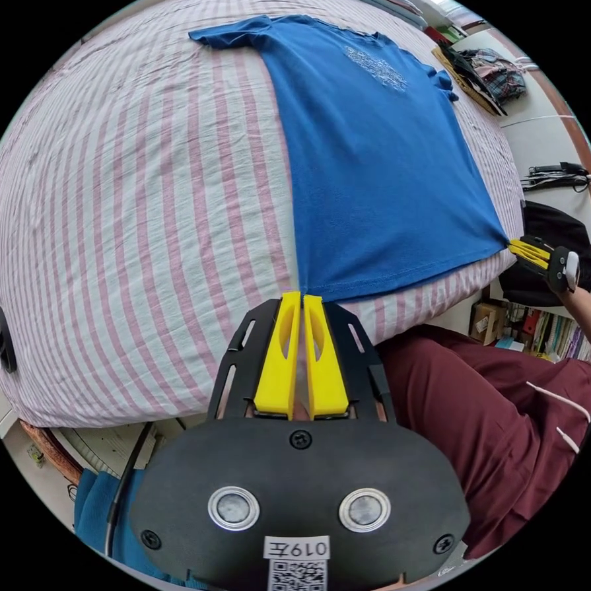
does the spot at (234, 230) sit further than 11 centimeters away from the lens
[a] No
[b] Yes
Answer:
[b] Yes
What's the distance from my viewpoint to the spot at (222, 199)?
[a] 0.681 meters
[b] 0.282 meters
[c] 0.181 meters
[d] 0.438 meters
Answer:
[c] 0.181 meters
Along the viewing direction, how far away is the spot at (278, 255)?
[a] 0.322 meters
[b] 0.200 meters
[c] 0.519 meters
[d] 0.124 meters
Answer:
[b] 0.200 meters
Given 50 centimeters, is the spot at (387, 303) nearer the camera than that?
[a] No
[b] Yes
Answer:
[b] Yes
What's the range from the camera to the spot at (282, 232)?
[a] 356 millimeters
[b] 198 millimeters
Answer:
[b] 198 millimeters
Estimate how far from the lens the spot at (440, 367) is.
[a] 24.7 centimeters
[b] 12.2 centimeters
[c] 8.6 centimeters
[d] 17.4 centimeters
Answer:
[a] 24.7 centimeters
